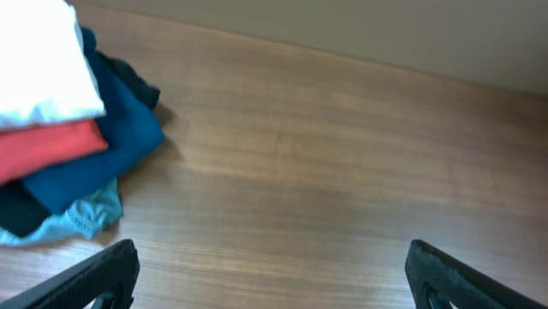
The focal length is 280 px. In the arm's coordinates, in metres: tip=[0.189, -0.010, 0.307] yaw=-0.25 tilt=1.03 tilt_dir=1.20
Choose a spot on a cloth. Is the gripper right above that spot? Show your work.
Cloth: at (67, 180)
Going straight down, the gripper lands: below the image
Offset right in the image ≈ -0.207 m
Offset up in the image ≈ 0.129 m
Image right, in the arm's axes = (cos(yaw), sin(yaw)) = (cos(-0.25), sin(-0.25)) = (0.969, -0.247)
Image up, in the arm's axes = (-sin(yaw), cos(yaw)) = (0.247, 0.969)
Move = offset right × image right + offset up × image up = -0.207 × (0.969, -0.247) + 0.129 × (0.247, 0.969) = (-0.169, 0.176) m
Goal = tip + move = (0.189, -0.010) + (-0.169, 0.176) = (0.020, 0.166) m
Distance to move = √((-0.169)² + 0.176²) = 0.244 m
Lined up (within 0.02 m)? 0.244 ≥ 0.02, so no
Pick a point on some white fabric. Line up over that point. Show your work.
White fabric: at (48, 82)
Going straight down, the gripper lands: below the image
Offset right in the image ≈ -0.216 m
Offset up in the image ≈ 0.198 m
Image right, in the arm's axes = (cos(yaw), sin(yaw)) = (cos(-0.25), sin(-0.25)) = (0.969, -0.247)
Image up, in the arm's axes = (-sin(yaw), cos(yaw)) = (0.247, 0.969)
Move = offset right × image right + offset up × image up = -0.216 × (0.969, -0.247) + 0.198 × (0.247, 0.969) = (-0.160, 0.245) m
Goal = tip + move = (0.189, -0.010) + (-0.160, 0.245) = (0.029, 0.235) m
Distance to move = √((-0.160)² + 0.245²) = 0.293 m
Lined up before moving (within 0.02 m)? 0.293 ≥ 0.02, so no
